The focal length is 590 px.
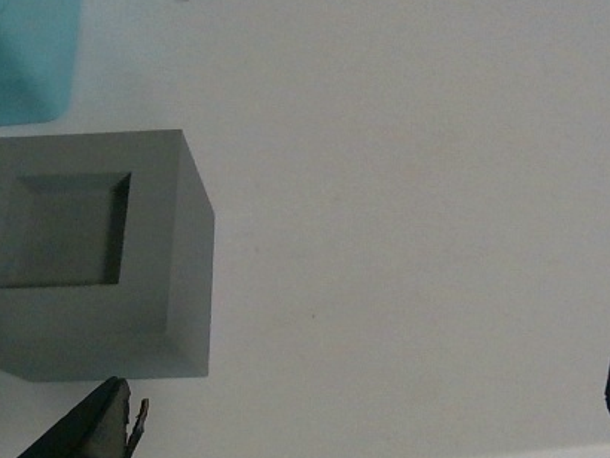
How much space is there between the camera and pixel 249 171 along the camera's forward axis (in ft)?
1.11

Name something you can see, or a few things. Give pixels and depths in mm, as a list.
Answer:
- square-recess cube (81, 256): 241 mm

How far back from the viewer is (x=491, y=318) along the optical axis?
297 mm

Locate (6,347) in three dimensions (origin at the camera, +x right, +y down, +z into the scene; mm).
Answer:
(-115, 46, 225)

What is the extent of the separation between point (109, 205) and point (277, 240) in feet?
0.32

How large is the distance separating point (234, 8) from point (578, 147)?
0.23m

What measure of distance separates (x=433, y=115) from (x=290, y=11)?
121 millimetres

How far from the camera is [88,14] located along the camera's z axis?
396 mm

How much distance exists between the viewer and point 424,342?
0.959ft

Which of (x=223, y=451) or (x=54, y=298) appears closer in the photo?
(x=54, y=298)

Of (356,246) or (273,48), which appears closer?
(356,246)

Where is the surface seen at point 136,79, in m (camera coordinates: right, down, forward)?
(-0.105, -0.093, 0.371)

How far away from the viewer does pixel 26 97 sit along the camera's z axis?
0.33 metres

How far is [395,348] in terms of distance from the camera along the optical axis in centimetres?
29.2

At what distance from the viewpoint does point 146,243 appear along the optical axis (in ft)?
0.75

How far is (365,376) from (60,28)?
10.24 inches

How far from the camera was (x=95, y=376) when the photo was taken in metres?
0.28

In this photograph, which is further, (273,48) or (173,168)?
(273,48)
